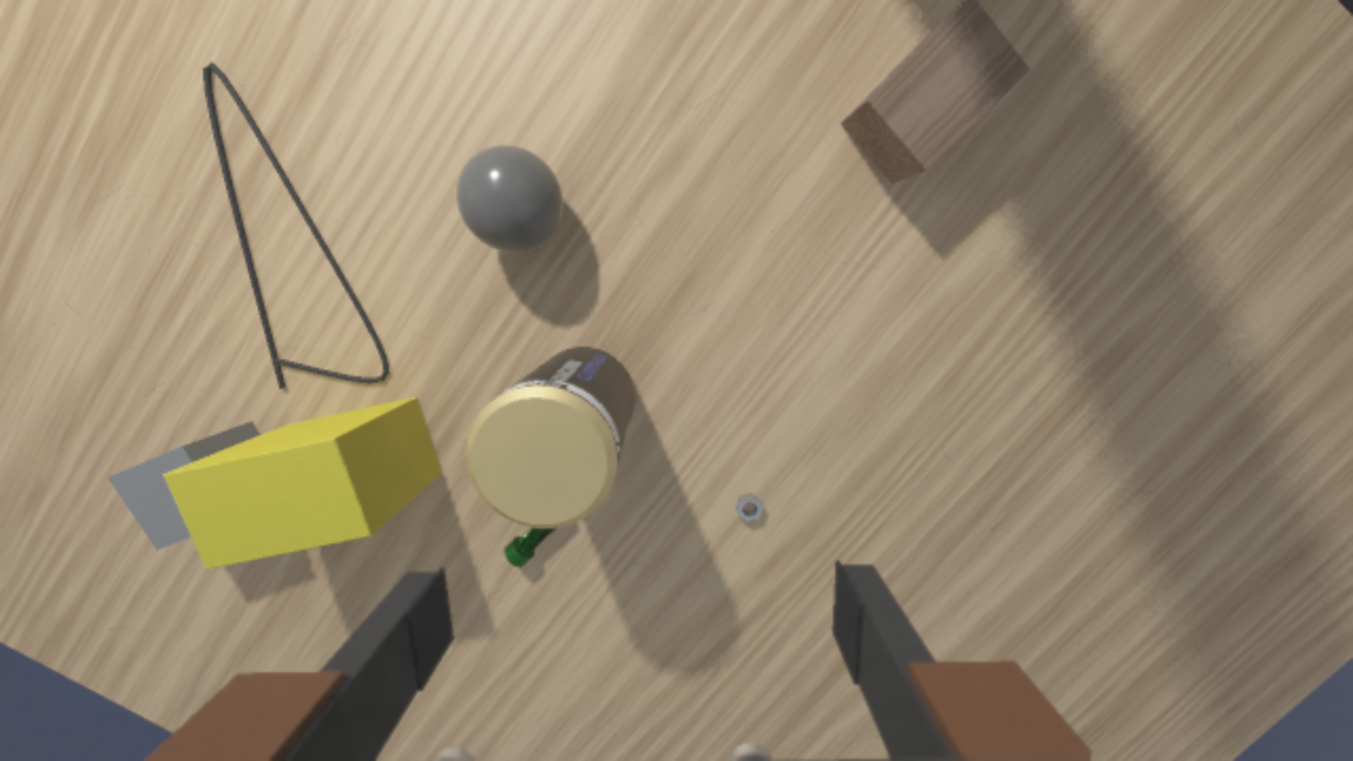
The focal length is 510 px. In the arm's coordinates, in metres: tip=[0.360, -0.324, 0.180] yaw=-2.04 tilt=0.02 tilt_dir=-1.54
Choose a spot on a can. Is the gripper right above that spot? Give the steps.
Can: pixel (552, 440)
Spot straight below the gripper: (661, 381)
Offset right in the image ~ -0.043 m
Offset up in the image ~ 0.002 m
Image right, in the arm's axes = (cos(yaw), sin(yaw)) = (cos(-2.04), sin(-2.04)) = (-0.452, -0.892)
Image up, in the arm's axes = (-sin(yaw), cos(yaw)) = (0.892, -0.452)
Move = offset right * image right + offset up * image up = -0.043 * (-0.452, -0.892) + 0.002 * (0.892, -0.452) = (0.021, 0.037) m
Goal = tip + move = (0.360, -0.324) + (0.021, 0.037) = (0.381, -0.287) m
Length of the move = sqrt(0.021**2 + 0.037**2) = 0.043 m
Lined up (within 0.02 m)? 0.043 >= 0.02, so no
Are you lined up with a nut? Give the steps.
Nut: pixel (749, 499)
Spot straight below the gripper: (661, 381)
Offset right in the image ~ 0.058 m
Offset up in the image ~ -0.082 m
Image right, in the arm's axes = (cos(yaw), sin(yaw)) = (cos(-2.04), sin(-2.04)) = (-0.452, -0.892)
Image up, in the arm's axes = (-sin(yaw), cos(yaw)) = (0.892, -0.452)
Move = offset right * image right + offset up * image up = 0.058 * (-0.452, -0.892) + (-0.082) * (0.892, -0.452) = (-0.099, -0.015) m
Goal = tip + move = (0.360, -0.324) + (-0.099, -0.015) = (0.261, -0.339) m
Length of the move = sqrt((-0.099)**2 + (-0.015)**2) = 0.100 m
Lined up (within 0.02 m)? 0.100 >= 0.02, so no
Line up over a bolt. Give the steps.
Bolt: pixel (525, 546)
Spot straight below the gripper: (661, 381)
Offset right in the image ~ -0.094 m
Offset up in the image ~ -0.108 m
Image right, in the arm's axes = (cos(yaw), sin(yaw)) = (cos(-2.04), sin(-2.04)) = (-0.452, -0.892)
Image up, in the arm's axes = (-sin(yaw), cos(yaw)) = (0.892, -0.452)
Move = offset right * image right + offset up * image up = -0.094 * (-0.452, -0.892) + (-0.108) * (0.892, -0.452) = (-0.054, 0.133) m
Goal = tip + move = (0.360, -0.324) + (-0.054, 0.133) = (0.306, -0.191) m
Length of the move = sqrt((-0.054)**2 + 0.133**2) = 0.144 m
Lined up to begin with (within 0.02 m)? 0.144 >= 0.02, so no
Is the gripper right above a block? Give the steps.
Block: pixel (305, 483)
Spot straight below the gripper: (661, 381)
Offset right in the image ~ -0.179 m
Offset up in the image ~ -0.030 m
Image right, in the arm's axes = (cos(yaw), sin(yaw)) = (cos(-2.04), sin(-2.04)) = (-0.452, -0.892)
Image up, in the arm's axes = (-sin(yaw), cos(yaw)) = (0.892, -0.452)
Move = offset right * image right + offset up * image up = -0.179 * (-0.452, -0.892) + (-0.030) * (0.892, -0.452) = (0.054, 0.173) m
Goal = tip + move = (0.360, -0.324) + (0.054, 0.173) = (0.414, -0.151) m
Length of the move = sqrt(0.054**2 + 0.173**2) = 0.181 m
Lined up (within 0.02 m)? 0.181 >= 0.02, so no
